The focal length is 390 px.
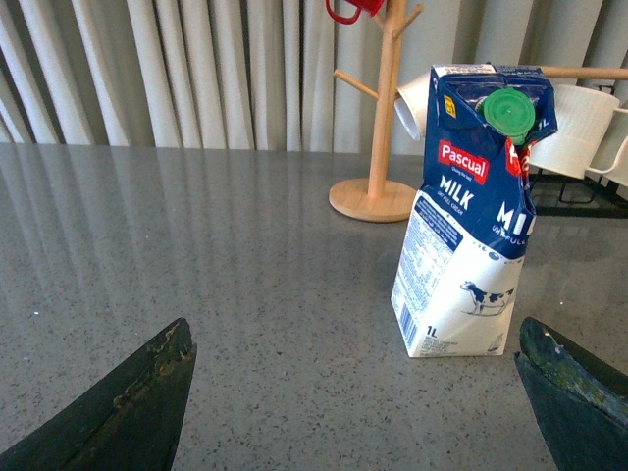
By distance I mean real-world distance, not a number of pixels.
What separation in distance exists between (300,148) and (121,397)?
714 millimetres

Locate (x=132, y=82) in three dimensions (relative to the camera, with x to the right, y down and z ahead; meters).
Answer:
(-0.329, -0.289, 0.706)

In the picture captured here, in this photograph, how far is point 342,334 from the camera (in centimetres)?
31.7

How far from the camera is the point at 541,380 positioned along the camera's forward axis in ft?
0.290

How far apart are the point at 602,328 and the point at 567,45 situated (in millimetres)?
519

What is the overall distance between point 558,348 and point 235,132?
0.715m

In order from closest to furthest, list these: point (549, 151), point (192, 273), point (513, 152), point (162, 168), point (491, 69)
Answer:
point (513, 152) < point (491, 69) < point (192, 273) < point (549, 151) < point (162, 168)

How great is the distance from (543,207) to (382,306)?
1.089 ft

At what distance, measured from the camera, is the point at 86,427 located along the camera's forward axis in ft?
0.208

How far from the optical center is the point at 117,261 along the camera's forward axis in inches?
15.75

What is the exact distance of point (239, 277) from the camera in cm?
38.3

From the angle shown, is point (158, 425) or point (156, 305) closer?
point (158, 425)

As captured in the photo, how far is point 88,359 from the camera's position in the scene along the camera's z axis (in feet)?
0.935

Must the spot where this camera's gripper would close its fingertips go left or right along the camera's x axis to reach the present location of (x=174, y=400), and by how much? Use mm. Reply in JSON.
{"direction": "left", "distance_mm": 40}

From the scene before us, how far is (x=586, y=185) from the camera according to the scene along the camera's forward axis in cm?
60.0

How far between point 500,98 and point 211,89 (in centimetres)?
57.5

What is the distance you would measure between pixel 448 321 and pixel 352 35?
52.9 cm

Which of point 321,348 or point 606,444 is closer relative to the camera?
point 606,444

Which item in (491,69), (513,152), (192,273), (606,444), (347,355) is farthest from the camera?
(192,273)

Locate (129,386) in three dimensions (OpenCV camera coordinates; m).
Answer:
(-0.034, 0.027, 0.072)

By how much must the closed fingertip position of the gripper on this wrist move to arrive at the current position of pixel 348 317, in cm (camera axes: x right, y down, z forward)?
(2.1, 4.3, 23.4)

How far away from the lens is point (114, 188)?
57.0cm

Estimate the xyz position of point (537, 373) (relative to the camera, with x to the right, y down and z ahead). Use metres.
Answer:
(0.052, 0.030, 0.090)

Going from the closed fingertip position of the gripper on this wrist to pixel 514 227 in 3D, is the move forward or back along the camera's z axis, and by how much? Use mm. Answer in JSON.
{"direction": "forward", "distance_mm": 114}

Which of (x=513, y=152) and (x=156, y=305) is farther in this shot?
(x=156, y=305)

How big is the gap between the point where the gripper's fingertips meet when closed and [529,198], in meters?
0.161

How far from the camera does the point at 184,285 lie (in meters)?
0.369
